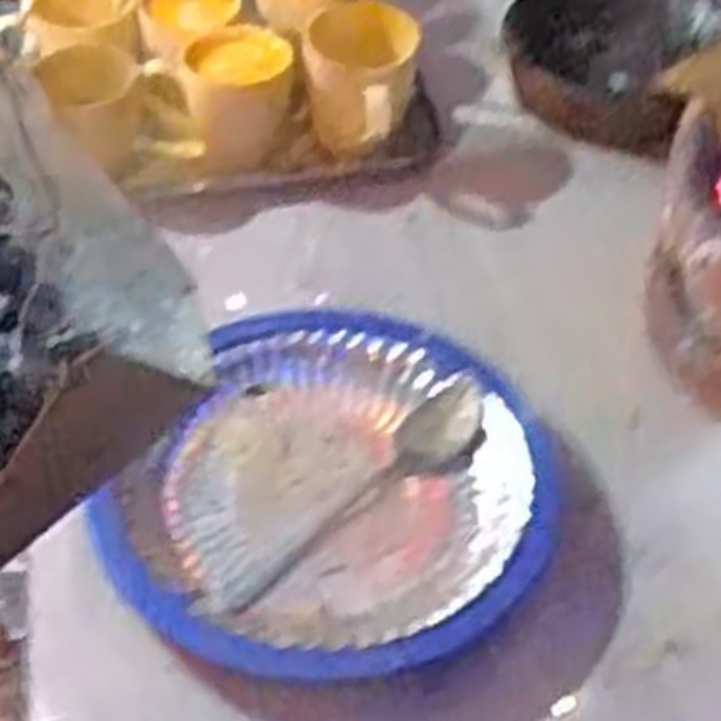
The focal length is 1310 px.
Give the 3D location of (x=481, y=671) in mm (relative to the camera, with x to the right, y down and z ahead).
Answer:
(60, 156, 676)

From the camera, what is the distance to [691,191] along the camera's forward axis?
77.0 centimetres

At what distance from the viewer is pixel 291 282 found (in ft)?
3.066

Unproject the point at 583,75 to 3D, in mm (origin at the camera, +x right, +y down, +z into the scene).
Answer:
(171, -220, 1022)

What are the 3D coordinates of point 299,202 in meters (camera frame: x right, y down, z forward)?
(-0.045, -0.115, 0.947)

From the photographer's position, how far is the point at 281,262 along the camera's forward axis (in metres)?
0.937

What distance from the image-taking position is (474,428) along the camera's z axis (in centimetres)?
78.0

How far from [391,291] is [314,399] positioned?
0.532ft

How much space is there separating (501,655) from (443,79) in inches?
19.77

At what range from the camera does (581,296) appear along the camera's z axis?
924 mm

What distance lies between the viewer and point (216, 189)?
94.2 centimetres

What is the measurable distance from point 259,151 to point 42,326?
528 millimetres

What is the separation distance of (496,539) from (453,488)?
5.1 centimetres

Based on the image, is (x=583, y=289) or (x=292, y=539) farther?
(x=583, y=289)

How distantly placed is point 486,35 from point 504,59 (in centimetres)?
3.4

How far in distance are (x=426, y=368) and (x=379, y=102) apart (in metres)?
0.215

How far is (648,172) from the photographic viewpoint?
37.46 inches

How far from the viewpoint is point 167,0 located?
0.980 meters

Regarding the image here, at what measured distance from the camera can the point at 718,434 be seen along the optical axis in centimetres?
79.2
